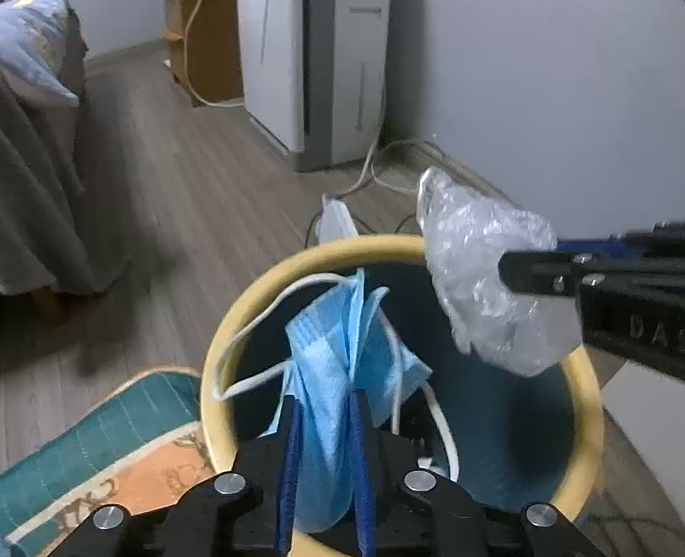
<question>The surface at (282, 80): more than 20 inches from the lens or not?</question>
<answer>Yes.</answer>
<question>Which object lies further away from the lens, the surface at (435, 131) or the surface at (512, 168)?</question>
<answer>The surface at (435, 131).</answer>
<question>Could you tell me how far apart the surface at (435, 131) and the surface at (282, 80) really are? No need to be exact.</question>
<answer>14 inches.</answer>
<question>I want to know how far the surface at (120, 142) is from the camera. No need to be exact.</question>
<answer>42 inches.</answer>
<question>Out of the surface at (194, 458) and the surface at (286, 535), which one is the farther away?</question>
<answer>The surface at (194, 458).</answer>
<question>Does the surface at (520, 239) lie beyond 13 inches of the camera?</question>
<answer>No.</answer>
